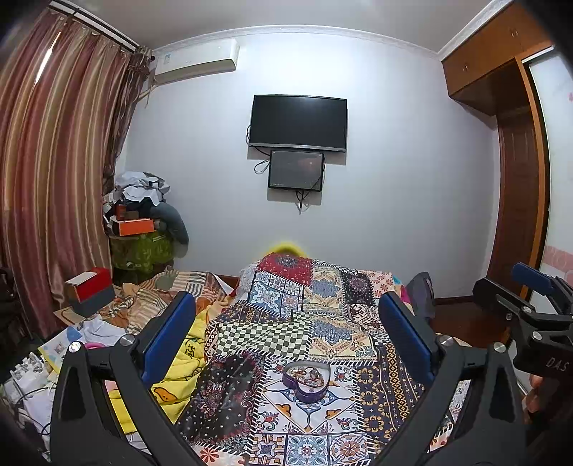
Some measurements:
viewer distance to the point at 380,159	1.57 metres
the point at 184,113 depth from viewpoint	1.62 metres
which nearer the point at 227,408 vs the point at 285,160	the point at 227,408
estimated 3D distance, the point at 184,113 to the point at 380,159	1.73 metres
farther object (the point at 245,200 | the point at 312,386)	the point at 245,200
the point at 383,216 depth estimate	1.65 metres
